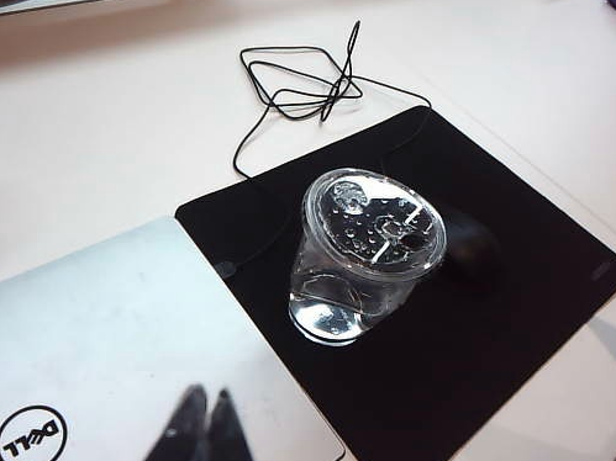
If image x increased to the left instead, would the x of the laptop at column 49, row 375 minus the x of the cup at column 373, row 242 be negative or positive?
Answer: Positive
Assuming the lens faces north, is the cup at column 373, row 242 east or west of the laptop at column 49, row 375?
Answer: East
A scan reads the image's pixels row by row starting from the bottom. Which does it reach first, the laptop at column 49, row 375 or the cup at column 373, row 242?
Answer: The laptop
